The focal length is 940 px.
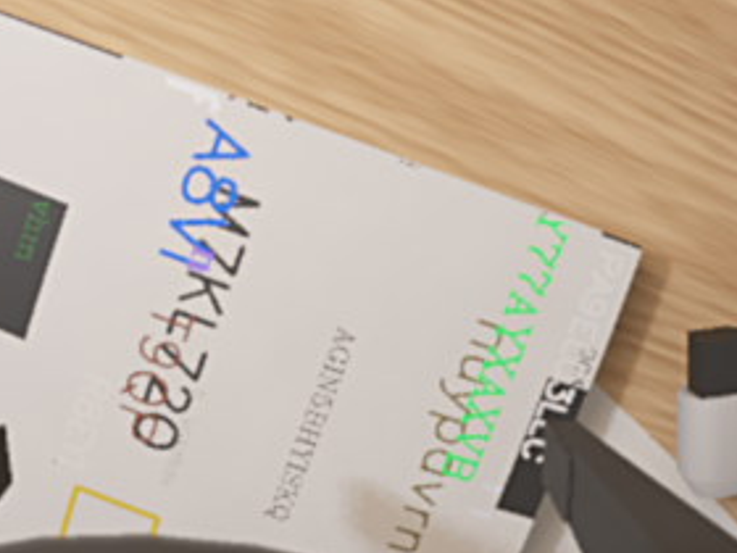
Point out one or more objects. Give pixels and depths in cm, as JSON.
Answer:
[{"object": "book", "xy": [161, 306], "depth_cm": 20.3}, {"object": "plug", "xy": [722, 412], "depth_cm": 20.8}]

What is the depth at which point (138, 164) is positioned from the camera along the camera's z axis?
198 mm

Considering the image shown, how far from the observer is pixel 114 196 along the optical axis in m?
0.20

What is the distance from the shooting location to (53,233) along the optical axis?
0.654 ft

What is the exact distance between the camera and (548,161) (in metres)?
0.22

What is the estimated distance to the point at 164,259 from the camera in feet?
0.66
